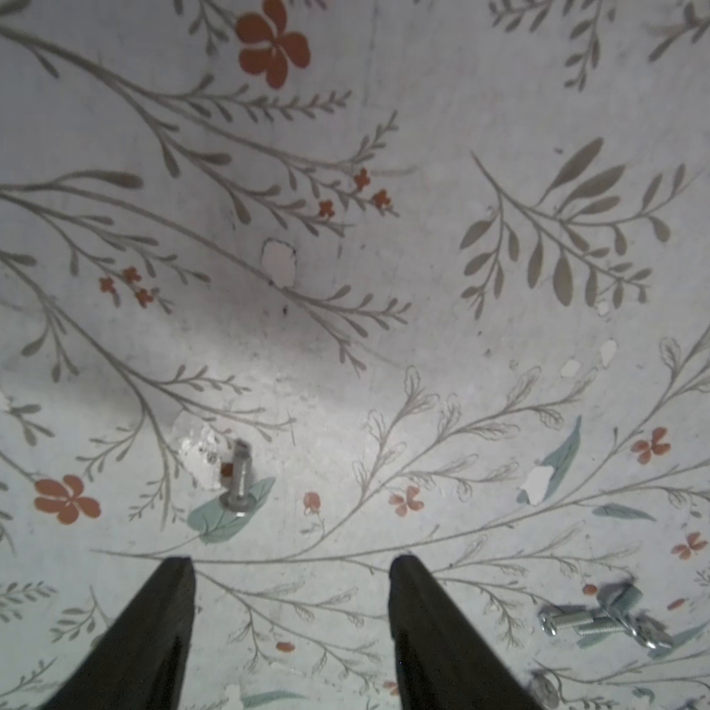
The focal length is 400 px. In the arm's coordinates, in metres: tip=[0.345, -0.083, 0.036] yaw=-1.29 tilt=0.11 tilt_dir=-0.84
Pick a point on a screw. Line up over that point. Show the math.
Screw: pixel (552, 619)
Spot straight below the gripper: (290, 476)
Offset right in the image ≈ 0.111 m
Offset up in the image ≈ -0.081 m
Image right, in the arm's axes = (cos(yaw), sin(yaw)) = (cos(-1.29), sin(-1.29)) = (0.277, -0.961)
Image up, in the arm's axes = (-sin(yaw), cos(yaw)) = (0.961, 0.277)
Move = offset right × image right + offset up × image up = 0.111 × (0.277, -0.961) + (-0.081) × (0.961, 0.277) = (-0.047, -0.129) m
Goal = tip + move = (0.345, -0.083) + (-0.047, -0.129) = (0.298, -0.212) m
Distance to move = √((-0.047)² + (-0.129)²) = 0.137 m
Already lined up (within 0.02 m)? 0.137 ≥ 0.02, so no
